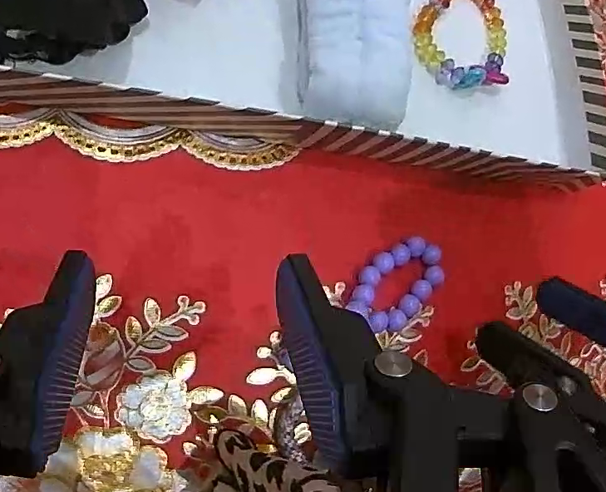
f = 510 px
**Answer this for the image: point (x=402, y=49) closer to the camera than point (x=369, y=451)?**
No

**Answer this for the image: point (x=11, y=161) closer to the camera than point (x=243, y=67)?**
Yes

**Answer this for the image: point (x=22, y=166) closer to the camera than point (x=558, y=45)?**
Yes

